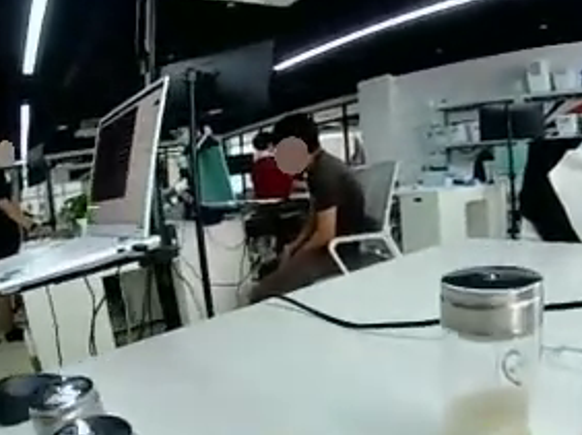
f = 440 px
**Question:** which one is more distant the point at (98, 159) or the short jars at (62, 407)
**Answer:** the point at (98, 159)

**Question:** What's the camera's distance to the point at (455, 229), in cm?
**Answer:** approx. 336.4 centimetres

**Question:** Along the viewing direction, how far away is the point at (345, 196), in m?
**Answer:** approx. 2.082 metres

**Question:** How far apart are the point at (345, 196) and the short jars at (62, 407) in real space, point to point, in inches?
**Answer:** approx. 76.4 inches

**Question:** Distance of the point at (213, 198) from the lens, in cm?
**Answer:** approx. 192.2 centimetres

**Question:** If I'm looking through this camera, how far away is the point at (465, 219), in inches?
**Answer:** approx. 136.8 inches

